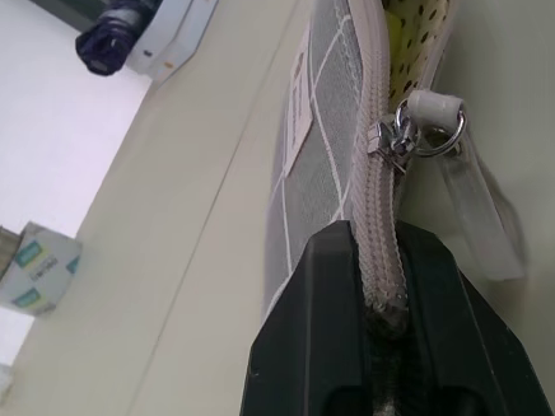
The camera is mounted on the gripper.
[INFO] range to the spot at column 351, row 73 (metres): 0.108
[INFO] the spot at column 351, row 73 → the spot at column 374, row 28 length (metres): 0.010
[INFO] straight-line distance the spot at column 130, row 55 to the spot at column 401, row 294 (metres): 0.580
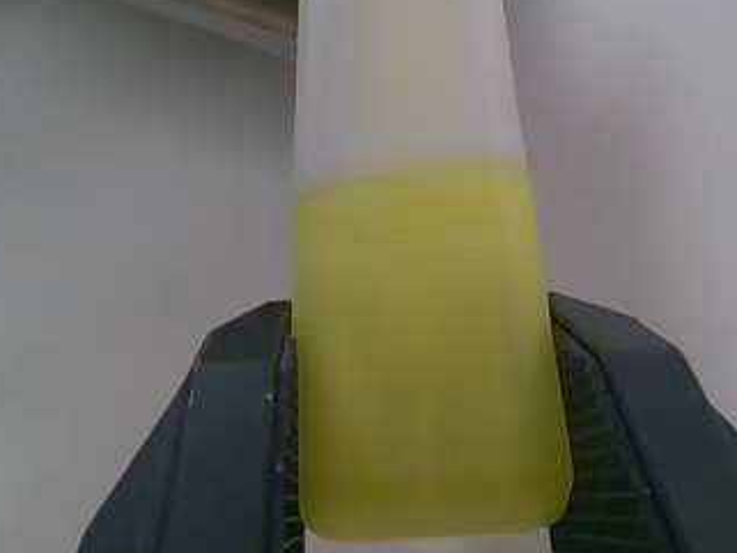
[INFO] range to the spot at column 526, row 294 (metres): 0.087
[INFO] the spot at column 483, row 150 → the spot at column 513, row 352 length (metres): 0.023
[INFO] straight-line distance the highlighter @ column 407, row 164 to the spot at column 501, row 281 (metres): 0.017
